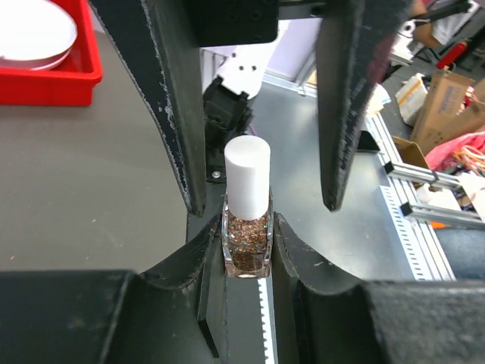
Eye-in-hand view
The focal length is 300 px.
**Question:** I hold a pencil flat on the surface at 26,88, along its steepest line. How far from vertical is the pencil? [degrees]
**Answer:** ~8°

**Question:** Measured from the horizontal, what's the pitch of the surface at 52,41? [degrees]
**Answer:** ~2°

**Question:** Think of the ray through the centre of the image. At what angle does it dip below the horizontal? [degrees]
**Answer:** ~49°

